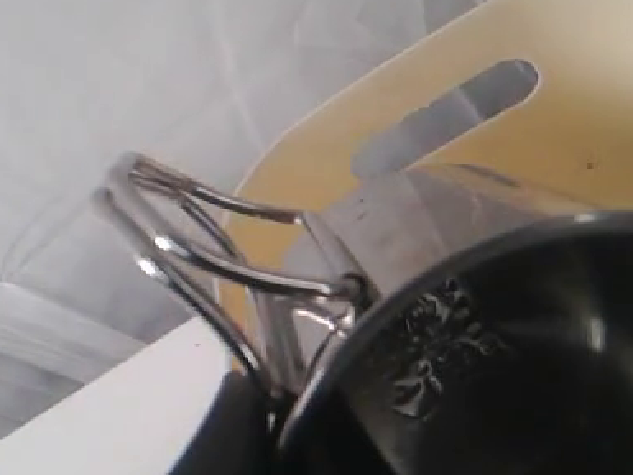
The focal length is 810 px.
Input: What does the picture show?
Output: A close, slightly blurry view of a shiny metal cup-like container with wire handles, in front of a yellow surface with a rounded slot.
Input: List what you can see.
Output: A metal container with wire handles, a yellow item with a slot, a white surface and a pale grey background.
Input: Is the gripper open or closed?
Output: Can't tell, it isn't clearly visible
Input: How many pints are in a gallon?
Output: Eight pints
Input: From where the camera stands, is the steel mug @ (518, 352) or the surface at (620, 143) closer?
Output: the steel mug @ (518, 352)
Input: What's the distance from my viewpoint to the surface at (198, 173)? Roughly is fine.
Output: roughly 0.48 m
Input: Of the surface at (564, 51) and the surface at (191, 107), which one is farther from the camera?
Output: the surface at (191, 107)
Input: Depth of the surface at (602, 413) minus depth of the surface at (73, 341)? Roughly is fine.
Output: roughly -0.37 m
